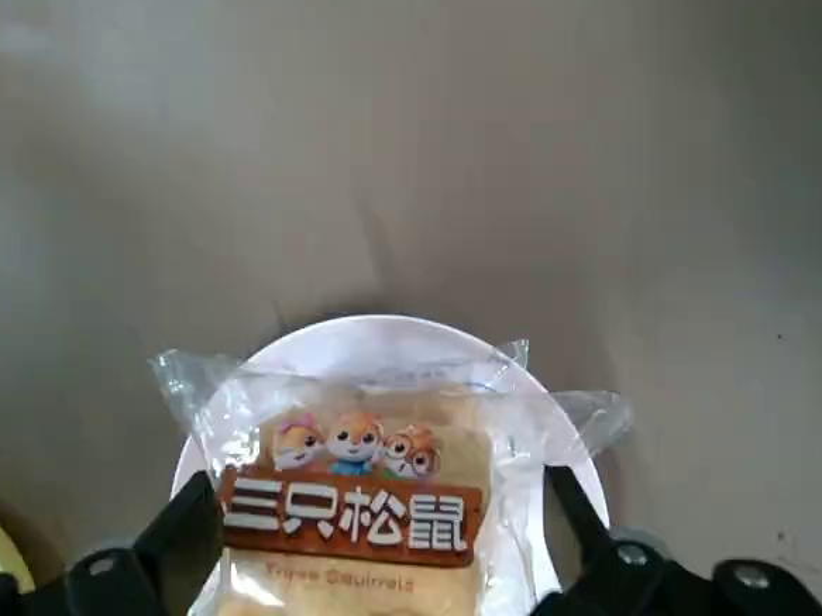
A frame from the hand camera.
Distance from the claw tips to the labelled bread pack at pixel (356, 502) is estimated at 20 mm.
